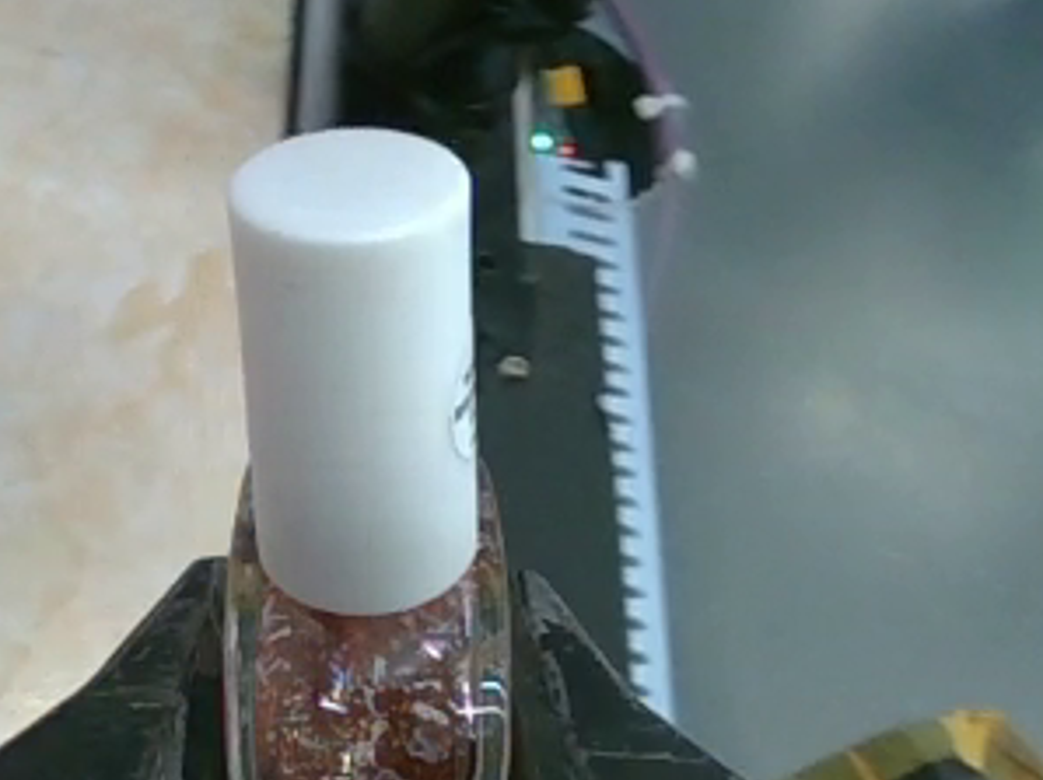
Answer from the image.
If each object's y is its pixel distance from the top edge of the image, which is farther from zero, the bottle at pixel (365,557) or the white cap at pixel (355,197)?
The bottle
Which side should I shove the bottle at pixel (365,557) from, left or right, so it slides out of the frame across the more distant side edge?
Left
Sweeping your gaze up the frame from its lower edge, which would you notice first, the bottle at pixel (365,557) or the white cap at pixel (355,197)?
The bottle
